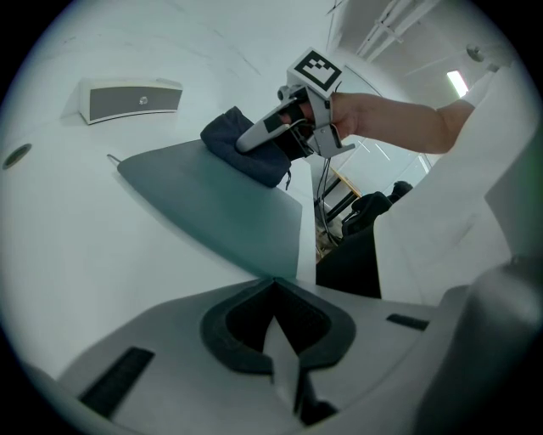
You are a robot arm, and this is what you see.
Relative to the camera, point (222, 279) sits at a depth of 8.8 cm.
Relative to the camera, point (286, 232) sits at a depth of 15.4 cm.
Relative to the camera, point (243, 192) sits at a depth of 16.0 cm.
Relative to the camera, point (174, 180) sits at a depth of 11.3 cm.
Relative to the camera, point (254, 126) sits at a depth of 15.2 cm.
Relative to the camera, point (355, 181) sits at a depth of 208.8 cm.
